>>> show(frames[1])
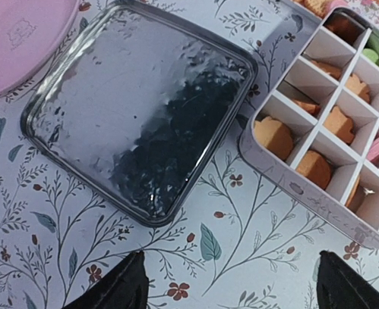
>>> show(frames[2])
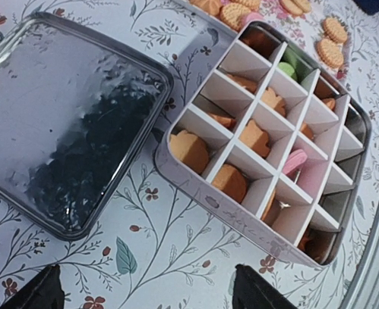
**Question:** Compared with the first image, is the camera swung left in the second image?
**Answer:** no

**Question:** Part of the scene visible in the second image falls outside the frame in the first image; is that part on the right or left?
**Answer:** right

